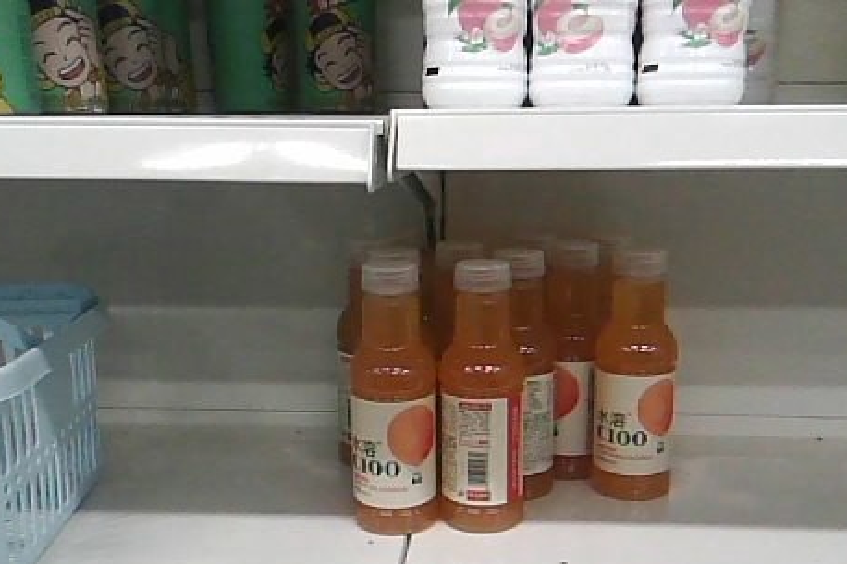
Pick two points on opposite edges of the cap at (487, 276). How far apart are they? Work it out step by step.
True span ≈ 3.9 cm
Edge pixels: (455, 276), (511, 276)
Span in the image = 511 − 455 = 56 px
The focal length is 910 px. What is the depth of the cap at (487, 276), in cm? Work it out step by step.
Depth = focal length × true span ÷ span in the image = 910 × 3.9 ÷ 56 = 63.4 cm
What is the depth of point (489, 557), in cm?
64.2
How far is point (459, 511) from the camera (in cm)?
67.6
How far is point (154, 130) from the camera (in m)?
0.477
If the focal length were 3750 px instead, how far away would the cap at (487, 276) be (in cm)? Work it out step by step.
Depth = focal length × true span ÷ span in the image = 3750 × 3.9 ÷ 56 = 261.2 cm
